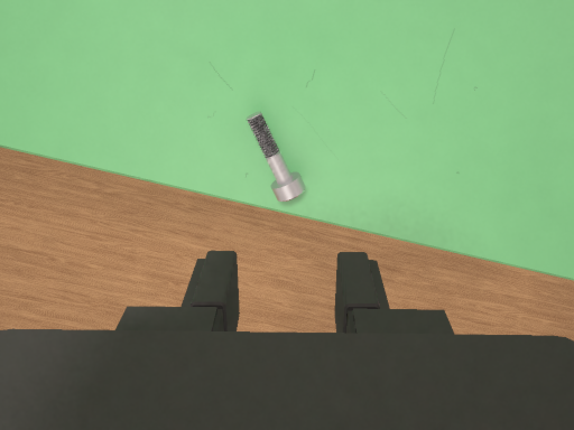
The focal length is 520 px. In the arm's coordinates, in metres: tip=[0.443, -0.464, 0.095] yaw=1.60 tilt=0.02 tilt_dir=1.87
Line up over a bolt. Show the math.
Bolt: pixel (276, 161)
Spot straight below the gripper: (287, 143)
Offset right in the picture: about -0.005 m
Offset up in the picture: about -0.005 m
Picture right, in the arm's axes = (cos(yaw), sin(yaw)) = (cos(1.60), sin(1.60)) = (-0.029, 1.000)
Picture up, in the arm's axes = (-sin(yaw), cos(yaw)) = (-1.000, -0.029)
Move = offset right * picture right + offset up * picture up = -0.005 * (-0.029, 1.000) + (-0.005) * (-1.000, -0.029) = (0.005, -0.005) m
Target = tip + move = (0.443, -0.464) + (0.005, -0.005) = (0.448, -0.469) m
Length of the move = sqrt(0.005^2 + (-0.005)^2) = 0.007 m
Already lined up (within 0.02 m)? 0.007 < 0.02, so yes
